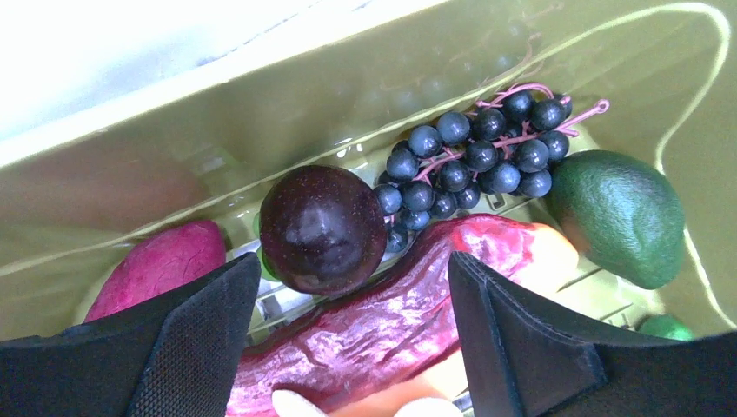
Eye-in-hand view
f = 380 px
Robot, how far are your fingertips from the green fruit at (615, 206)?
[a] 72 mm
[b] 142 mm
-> [b]
